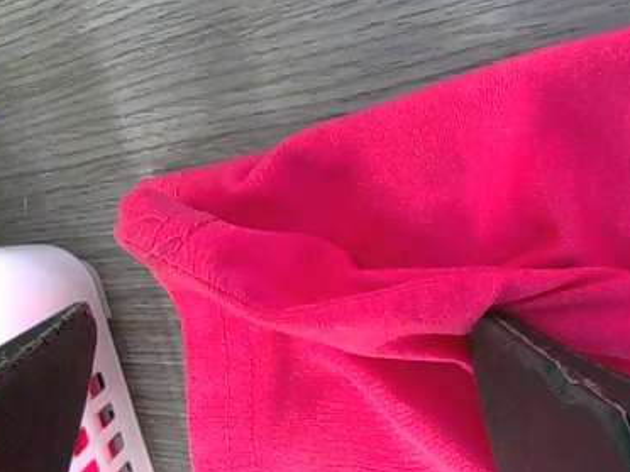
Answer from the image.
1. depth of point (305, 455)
About 6.8 in.
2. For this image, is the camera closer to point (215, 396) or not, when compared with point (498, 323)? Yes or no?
No.
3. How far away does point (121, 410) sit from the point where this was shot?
About 8.2 in.
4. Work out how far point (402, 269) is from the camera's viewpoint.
About 5.9 in.
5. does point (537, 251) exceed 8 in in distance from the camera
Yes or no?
No.
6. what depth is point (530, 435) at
About 4.5 in.
